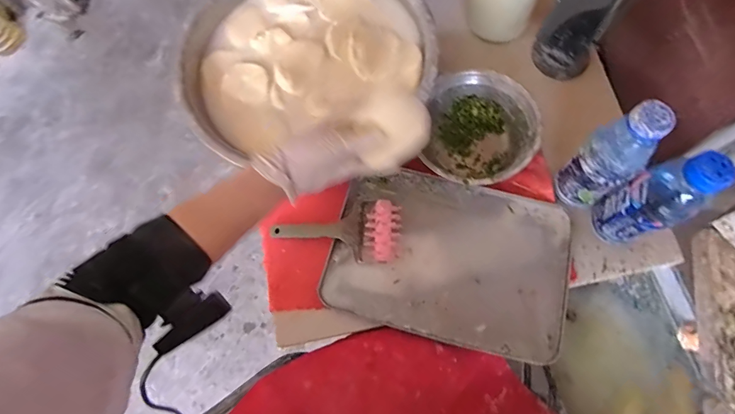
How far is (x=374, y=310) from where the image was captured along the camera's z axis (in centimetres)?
57.2

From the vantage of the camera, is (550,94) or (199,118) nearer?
(199,118)

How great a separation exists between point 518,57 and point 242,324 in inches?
46.82

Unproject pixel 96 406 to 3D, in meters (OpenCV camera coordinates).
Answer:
(-0.202, 0.149, 0.311)

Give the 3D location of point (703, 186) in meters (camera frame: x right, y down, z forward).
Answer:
(0.349, -0.022, 0.384)

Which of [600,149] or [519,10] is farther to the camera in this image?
[519,10]

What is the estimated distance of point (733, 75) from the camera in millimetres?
953

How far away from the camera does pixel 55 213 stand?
1626 millimetres

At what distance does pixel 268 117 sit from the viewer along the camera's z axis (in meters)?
0.61

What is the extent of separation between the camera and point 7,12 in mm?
1781

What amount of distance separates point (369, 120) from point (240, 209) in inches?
6.71

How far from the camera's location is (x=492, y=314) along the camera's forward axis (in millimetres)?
550

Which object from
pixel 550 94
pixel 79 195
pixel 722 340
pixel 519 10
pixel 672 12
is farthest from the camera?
pixel 79 195

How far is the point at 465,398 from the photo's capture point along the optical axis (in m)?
0.59

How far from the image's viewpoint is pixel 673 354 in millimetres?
764

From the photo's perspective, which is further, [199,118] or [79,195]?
[79,195]

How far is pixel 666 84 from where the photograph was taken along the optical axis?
3.735ft

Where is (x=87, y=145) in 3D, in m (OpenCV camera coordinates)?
(-1.126, -0.247, 1.679)

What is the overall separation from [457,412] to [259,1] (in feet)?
2.37

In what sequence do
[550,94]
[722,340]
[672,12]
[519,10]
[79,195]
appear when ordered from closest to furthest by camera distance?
1. [722,340]
2. [519,10]
3. [550,94]
4. [672,12]
5. [79,195]

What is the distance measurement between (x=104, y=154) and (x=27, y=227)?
39.2 cm

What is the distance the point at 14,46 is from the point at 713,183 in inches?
99.21

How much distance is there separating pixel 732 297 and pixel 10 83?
8.219ft
